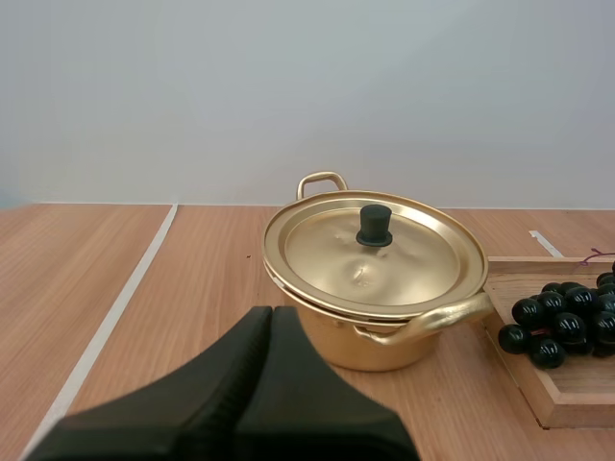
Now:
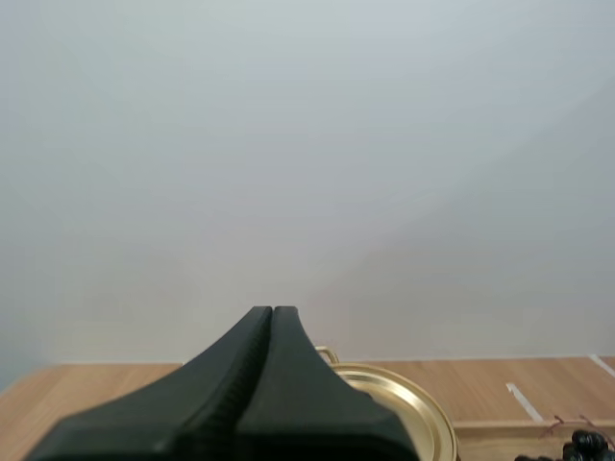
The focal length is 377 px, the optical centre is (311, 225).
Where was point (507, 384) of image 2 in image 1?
[530, 231]
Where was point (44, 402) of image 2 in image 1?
[20, 235]
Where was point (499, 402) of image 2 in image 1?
[521, 246]
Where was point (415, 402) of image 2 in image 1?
[437, 227]
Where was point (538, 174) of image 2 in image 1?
out of view
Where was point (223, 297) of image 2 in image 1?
[213, 126]
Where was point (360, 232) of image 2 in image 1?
[379, 44]
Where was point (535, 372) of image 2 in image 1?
[561, 221]
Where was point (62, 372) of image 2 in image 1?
[39, 210]
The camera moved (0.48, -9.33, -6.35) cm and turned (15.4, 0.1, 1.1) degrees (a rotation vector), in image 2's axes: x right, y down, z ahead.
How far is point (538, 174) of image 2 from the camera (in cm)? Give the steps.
Match in image 1: out of view, so can't triangulate
Estimated depth ≈ 49.2 cm
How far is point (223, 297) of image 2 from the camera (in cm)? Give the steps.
Match in image 1: (213, 126)
Lens distortion: small
With the camera's turn undone = (213, 126) rotated by (-15.4, -0.1, -1.1) degrees = (215, 231)
Shift in y = 231 − 297 = -66 px
Pixels from centre = 231 − 225 = 6 px
Depth = (focal length × move down − pixels from centre × move ahead) / shift = (377 × (-9.33) − 6 × (-6.35)) / (-66) = (-3517.41 − (-38.1)) / (-66) = -3479.31 / (-66) = 52.7 cm
